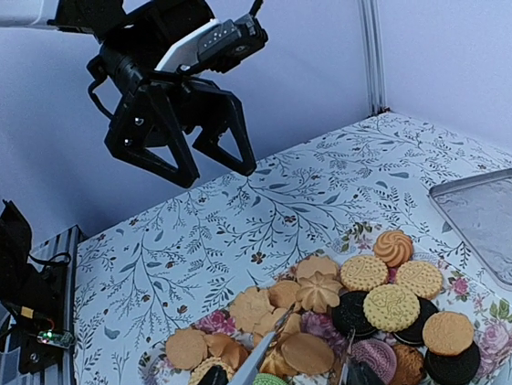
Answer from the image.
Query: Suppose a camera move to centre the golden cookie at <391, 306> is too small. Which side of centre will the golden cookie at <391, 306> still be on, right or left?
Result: right
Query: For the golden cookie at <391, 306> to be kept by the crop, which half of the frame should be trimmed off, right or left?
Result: left
